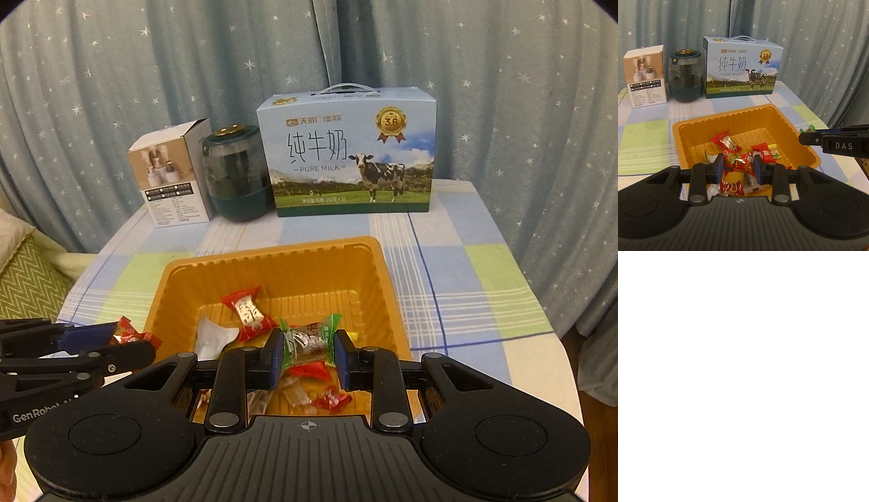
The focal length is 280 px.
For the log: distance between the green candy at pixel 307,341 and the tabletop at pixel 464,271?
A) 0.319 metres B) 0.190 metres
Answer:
A
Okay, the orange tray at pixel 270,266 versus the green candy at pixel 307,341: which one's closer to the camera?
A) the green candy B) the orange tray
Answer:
A
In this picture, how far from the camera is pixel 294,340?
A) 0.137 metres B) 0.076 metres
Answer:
A
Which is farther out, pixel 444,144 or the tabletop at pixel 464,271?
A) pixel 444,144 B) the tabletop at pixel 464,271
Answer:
A
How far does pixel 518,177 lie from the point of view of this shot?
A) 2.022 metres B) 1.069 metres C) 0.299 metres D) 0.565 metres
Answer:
D
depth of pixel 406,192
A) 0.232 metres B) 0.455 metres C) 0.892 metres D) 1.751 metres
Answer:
B
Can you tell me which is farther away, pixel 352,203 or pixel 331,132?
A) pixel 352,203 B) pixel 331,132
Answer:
A
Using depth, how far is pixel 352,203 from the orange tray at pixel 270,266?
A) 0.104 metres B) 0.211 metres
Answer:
B
